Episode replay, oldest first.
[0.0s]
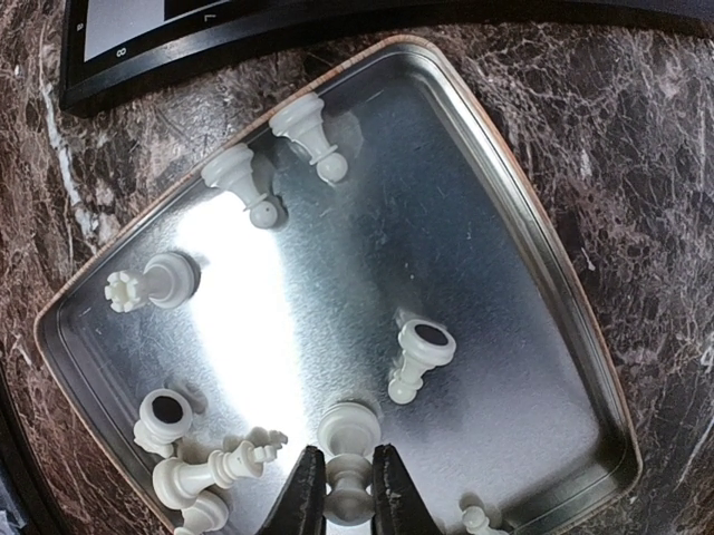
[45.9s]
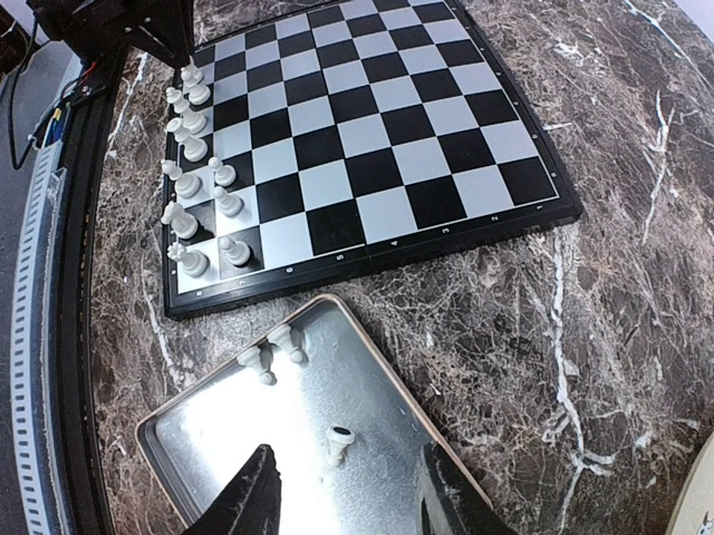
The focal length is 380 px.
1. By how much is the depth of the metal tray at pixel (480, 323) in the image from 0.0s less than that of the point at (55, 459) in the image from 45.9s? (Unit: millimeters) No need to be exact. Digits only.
123
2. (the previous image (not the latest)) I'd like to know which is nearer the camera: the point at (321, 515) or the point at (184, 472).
point at (321, 515)
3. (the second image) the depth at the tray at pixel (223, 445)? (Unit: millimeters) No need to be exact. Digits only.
217
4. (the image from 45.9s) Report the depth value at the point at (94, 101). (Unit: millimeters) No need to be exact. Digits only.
362
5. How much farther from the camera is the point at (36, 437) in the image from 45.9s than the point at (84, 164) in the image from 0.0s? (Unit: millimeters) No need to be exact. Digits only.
124
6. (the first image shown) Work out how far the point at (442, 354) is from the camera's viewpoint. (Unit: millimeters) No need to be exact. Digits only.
94
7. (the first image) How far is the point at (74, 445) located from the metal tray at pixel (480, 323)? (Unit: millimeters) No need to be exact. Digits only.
178
